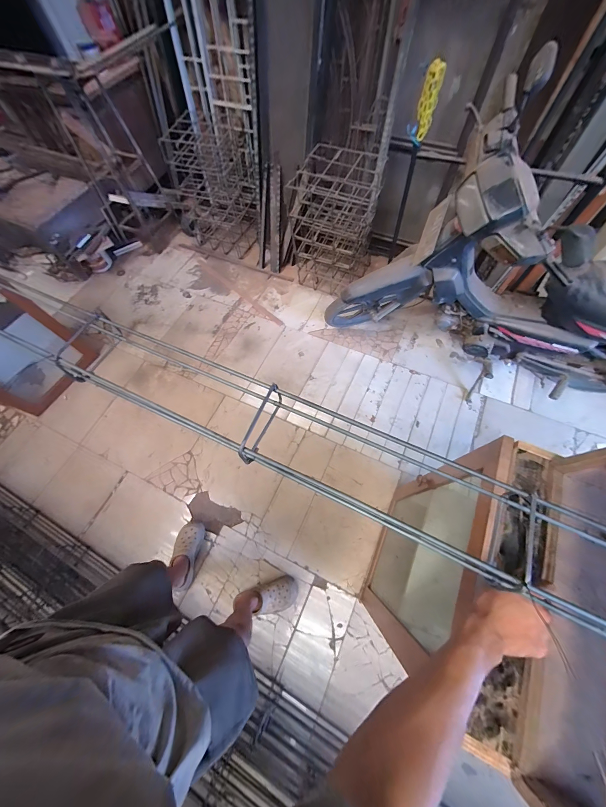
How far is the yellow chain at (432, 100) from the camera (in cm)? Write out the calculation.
Edge pixels: (440, 58), (416, 142)
Real size ≈ 36.0 cm
Size in pixels = √((440 − 416)² + (142 − 58)²) = 87 px
Focal length ≈ 280 px
Depth = focal length × real size ÷ size in pixels = 280 × 36.0 ÷ 87 = 115.9 cm
